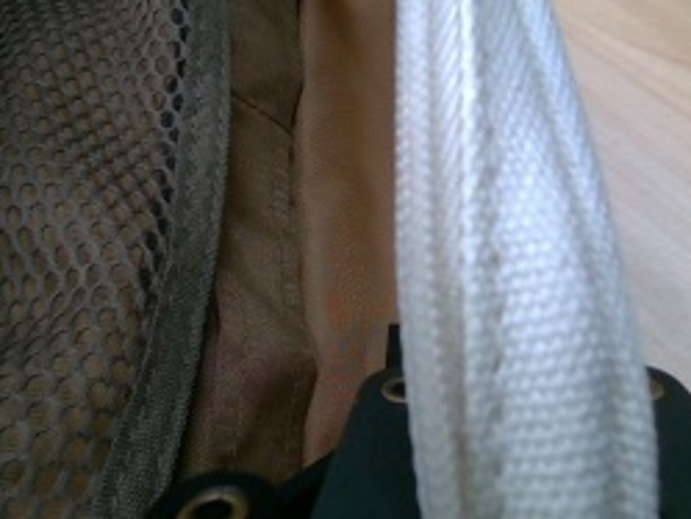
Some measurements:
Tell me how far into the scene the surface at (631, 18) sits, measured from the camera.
Roughly 26.6 centimeters.
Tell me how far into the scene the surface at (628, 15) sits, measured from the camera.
Roughly 26.7 centimeters.
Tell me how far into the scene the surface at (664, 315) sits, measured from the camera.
Roughly 20.3 centimeters.
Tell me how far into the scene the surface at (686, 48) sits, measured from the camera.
Roughly 24.9 centimeters.
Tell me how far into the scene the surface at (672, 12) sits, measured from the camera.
Roughly 26.0 centimeters.
